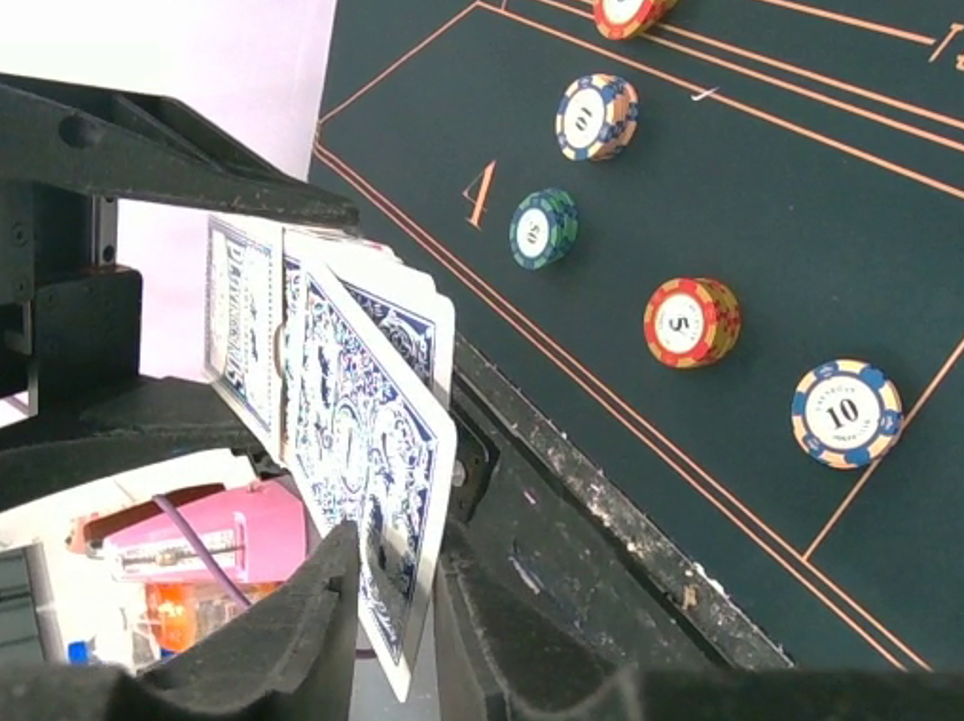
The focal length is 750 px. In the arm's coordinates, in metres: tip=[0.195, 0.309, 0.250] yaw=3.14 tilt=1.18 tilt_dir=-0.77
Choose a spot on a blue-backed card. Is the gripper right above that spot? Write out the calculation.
Blue-backed card: at (370, 432)
Spot straight below the gripper: (956, 443)
Gap right in the image ~ -0.003 m
Gap up in the image ~ 0.022 m
Image right, in the arm's axes = (cos(yaw), sin(yaw)) = (cos(3.14), sin(3.14)) = (-1.000, 0.002)
Image up, in the arm's axes = (-sin(yaw), cos(yaw)) = (-0.002, -1.000)
Move = gap right * image right + gap up * image up = -0.003 * (-1.000, 0.002) + 0.022 * (-0.002, -1.000) = (0.003, -0.022) m
New position = tip + move = (0.195, 0.309) + (0.003, -0.022) = (0.198, 0.287) m
Distance to move = sqrt(0.003**2 + (-0.022)**2) = 0.022 m
Lined up (within 0.02 m)? 0.022 >= 0.02, so no
